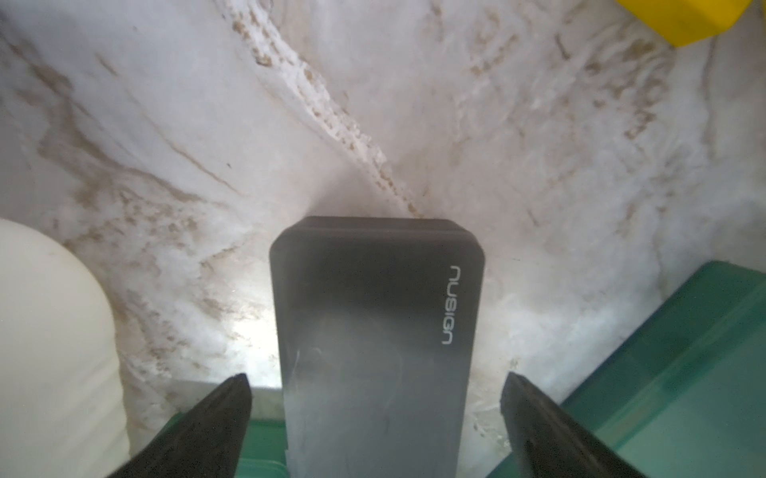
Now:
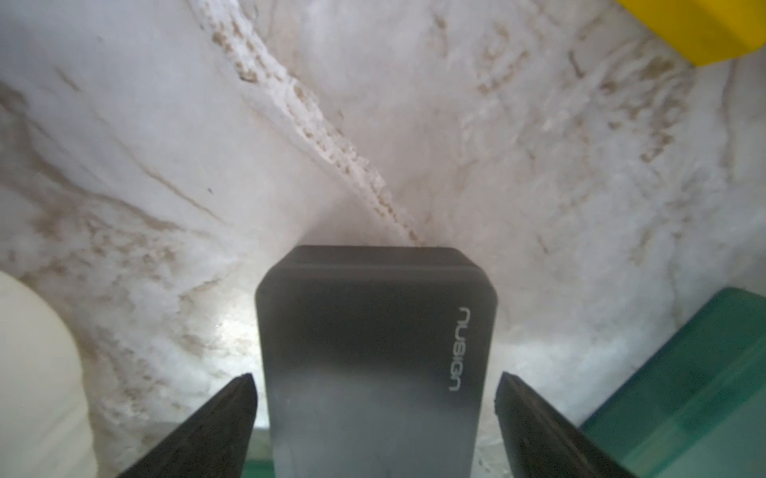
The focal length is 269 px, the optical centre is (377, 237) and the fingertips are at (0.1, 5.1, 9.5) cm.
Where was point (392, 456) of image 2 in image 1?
[391, 407]
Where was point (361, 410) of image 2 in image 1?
[363, 361]
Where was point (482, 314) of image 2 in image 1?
[471, 272]
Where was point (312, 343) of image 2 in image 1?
[320, 297]
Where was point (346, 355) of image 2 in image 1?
[350, 310]
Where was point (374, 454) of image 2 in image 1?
[374, 404]
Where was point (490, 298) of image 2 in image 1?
[479, 257]
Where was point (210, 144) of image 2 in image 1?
[229, 122]
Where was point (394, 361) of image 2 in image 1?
[392, 316]
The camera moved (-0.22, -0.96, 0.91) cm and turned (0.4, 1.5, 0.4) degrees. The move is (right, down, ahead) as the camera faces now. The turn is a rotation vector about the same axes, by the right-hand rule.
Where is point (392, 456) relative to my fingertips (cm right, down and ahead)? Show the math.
Same point in image 1: (391, 407)
Lens distortion: small
Without the rotation = (391, 407) rotated by (-0.4, -1.5, -0.4) degrees = (385, 409)
Parallax in y = 409 - 456 = -47 px
Pixels from centre = 409 - 237 = 172 px
Depth = (focal length × move down - pixels from centre × move ahead) / parallax = (269 × (-0.96) - 172 × 0.91) / (-47) = (-258.24 - 156.52) / (-47) = -414.76 / (-47) = 8.8 cm
Right of the camera ≈ 0.5 cm
Down from the camera ≈ 6.7 cm
Offset = (right, down, depth) - fingertips = (0.5, 6.7, 8.8) - (0.1, 5.1, 9.5) = (0.4, 1.6, -0.7) cm
Is that point where the fingertips would close? maybe
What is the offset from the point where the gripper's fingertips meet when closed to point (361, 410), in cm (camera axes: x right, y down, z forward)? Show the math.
Same point in image 1: (363, 361)
Lens distortion: small
Without the rotation = (363, 361) rotated by (-0.4, -1.5, -0.4) degrees = (357, 364)
Parallax in y = 364 - 410 = -46 px
Pixels from centre = 364 - 237 = 127 px
Depth = (focal length × move down - pixels from centre × move ahead) / parallax = (269 × (-0.96) - 127 × 0.91) / (-46) = (-258.24 - 115.57) / (-46) = -373.81 / (-46) = 8.1 cm
Right of the camera ≈ -0.5 cm
Down from the camera ≈ 4.9 cm
Offset = (right, down, depth) - fingertips = (-0.5, 4.9, 8.1) - (0.1, 5.1, 9.5) = (-0.6, -0.2, -1.4) cm
Is that point where the fingertips would close? yes
